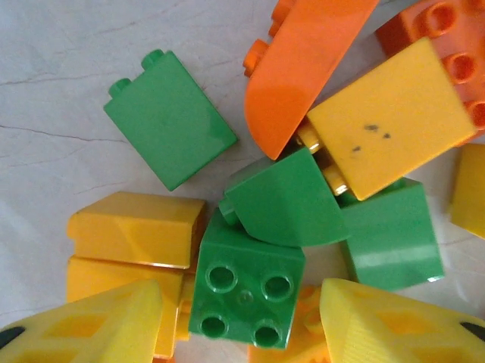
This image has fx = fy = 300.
How much jaw opening does the green lego require? In mm, please. Tell me briefly.
Answer: Around 30 mm, I'd say.
Guess how far the green lego is from the lens. In mm, please. Tell me briefly.
Answer: Somewhere near 87 mm.
